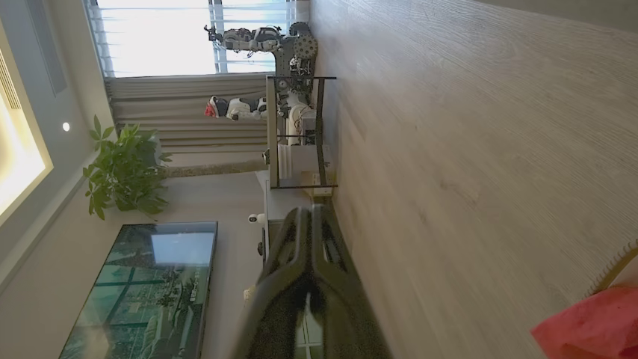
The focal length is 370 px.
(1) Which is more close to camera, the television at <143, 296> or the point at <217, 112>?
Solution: The television at <143, 296>
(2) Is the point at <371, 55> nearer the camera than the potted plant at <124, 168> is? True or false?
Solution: True
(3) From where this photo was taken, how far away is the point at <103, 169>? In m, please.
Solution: 3.462 m
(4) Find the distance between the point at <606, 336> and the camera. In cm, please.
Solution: 37.7 cm
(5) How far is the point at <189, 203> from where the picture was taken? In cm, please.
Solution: 338.9 cm
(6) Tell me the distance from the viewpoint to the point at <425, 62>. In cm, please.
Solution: 112.0 cm
